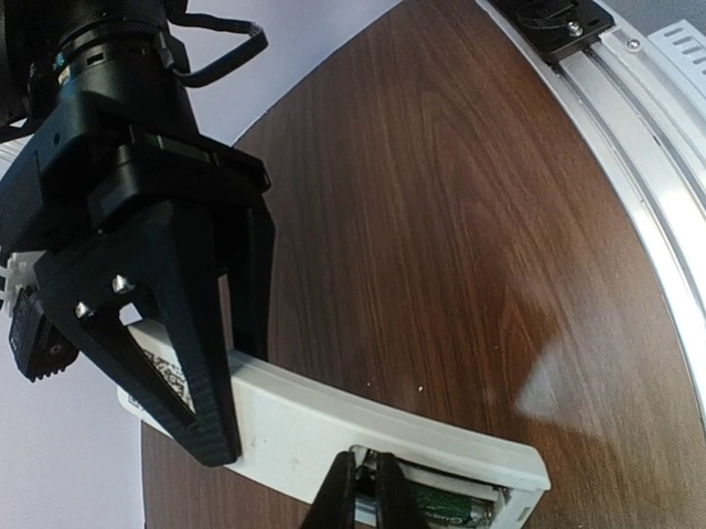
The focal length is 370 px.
<question>Say which of the metal rail at column 651, row 209 and the white remote control at column 331, row 424 is closer to the gripper's fingertips. Answer in a sentence.</question>
<answer>Between the metal rail at column 651, row 209 and the white remote control at column 331, row 424, the closer to the fingers is the white remote control.</answer>
<question>Relative to the hand, does the dark green battery at column 458, row 509 fall on the left or right? Answer in a sentence.</question>
<answer>The lateral correction needed for the dark green battery at column 458, row 509 is to the right.</answer>
<question>depth from camera for the dark green battery at column 458, row 509
Give it in millimeters. Answer in a sentence.</question>
<answer>The distance from the camera to the dark green battery at column 458, row 509 comes out to 92mm.</answer>
